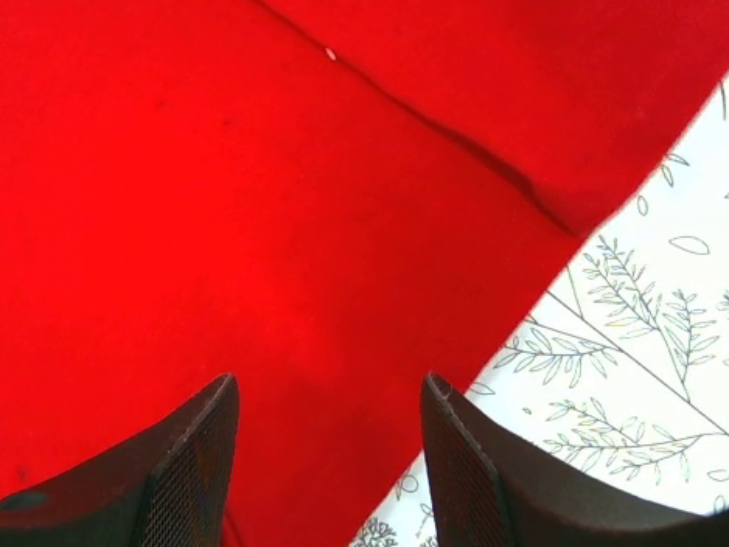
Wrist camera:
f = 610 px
Q: How much farther from the viewer is the point at (610, 145) than the point at (104, 504)?
[a] 120 millimetres [b] 244 millimetres
A: a
Q: Compute the depth of the point at (265, 64) in camera coordinates.
[a] 438 millimetres [b] 915 millimetres [c] 1915 millimetres [d] 209 millimetres
A: d
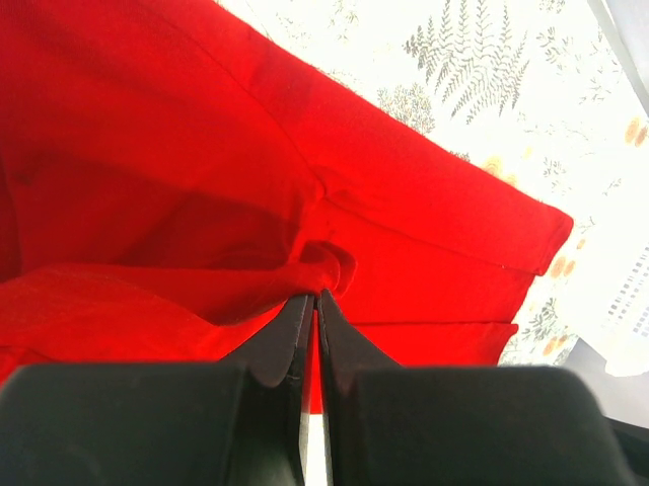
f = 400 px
Q: How much farther from the viewer is the point at (404, 241) than the point at (86, 139)?
[a] 158 millimetres [b] 74 millimetres
A: a
Q: Compute the depth of the point at (318, 301) in camera coordinates.
[a] 62 millimetres [b] 127 millimetres
A: b
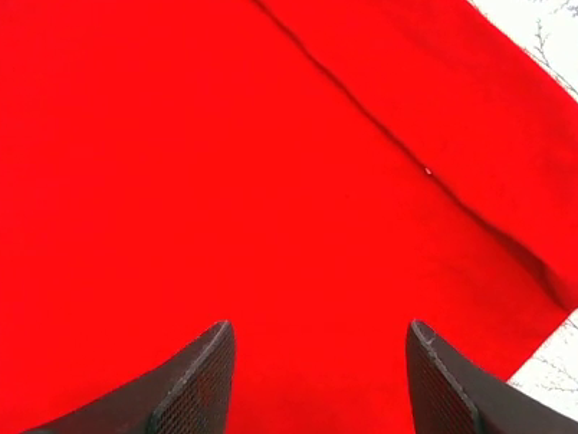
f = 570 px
Q: Compute the depth of the point at (58, 170) in camera coordinates.
[a] 95 millimetres [b] 138 millimetres [c] 202 millimetres [d] 295 millimetres
A: d
